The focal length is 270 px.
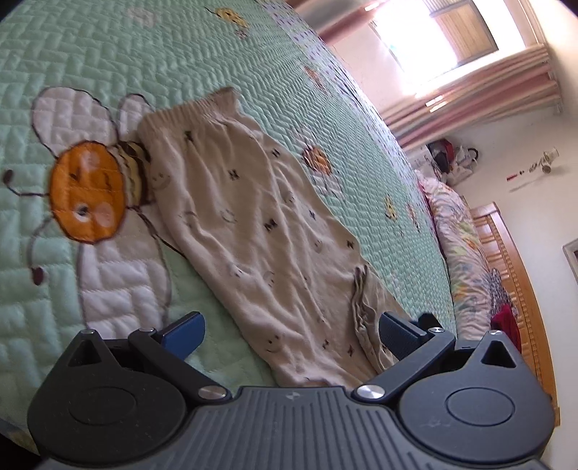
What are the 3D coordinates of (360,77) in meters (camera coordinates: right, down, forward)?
(0.634, -1.595, 2.085)

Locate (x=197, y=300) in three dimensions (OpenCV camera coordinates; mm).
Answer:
(-60, 33, 164)

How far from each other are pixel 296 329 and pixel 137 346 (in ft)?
0.48

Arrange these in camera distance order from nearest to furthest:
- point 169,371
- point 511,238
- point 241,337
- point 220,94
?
1. point 169,371
2. point 241,337
3. point 220,94
4. point 511,238

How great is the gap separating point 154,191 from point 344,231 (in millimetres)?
244

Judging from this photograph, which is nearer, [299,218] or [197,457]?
[197,457]

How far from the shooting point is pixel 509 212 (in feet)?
5.66

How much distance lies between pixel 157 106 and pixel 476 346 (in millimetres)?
270

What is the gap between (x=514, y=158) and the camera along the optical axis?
1.89 meters

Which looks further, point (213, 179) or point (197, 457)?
point (213, 179)

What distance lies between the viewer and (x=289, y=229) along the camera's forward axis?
9.97 inches

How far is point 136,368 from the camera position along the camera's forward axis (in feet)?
0.27

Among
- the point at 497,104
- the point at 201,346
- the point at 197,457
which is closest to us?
the point at 197,457

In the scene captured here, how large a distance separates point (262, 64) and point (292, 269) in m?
0.38

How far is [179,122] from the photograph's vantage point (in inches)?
7.00

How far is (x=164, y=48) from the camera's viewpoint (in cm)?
21.7

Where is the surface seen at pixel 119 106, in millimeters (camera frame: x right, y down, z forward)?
(-135, -112, 157)

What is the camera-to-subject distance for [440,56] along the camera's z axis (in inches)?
79.77

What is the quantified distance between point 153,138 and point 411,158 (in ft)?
8.62

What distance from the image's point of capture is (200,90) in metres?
0.24

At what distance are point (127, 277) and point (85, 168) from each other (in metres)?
0.07

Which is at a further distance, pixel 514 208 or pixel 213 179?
pixel 514 208

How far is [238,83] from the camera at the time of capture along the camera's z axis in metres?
0.31
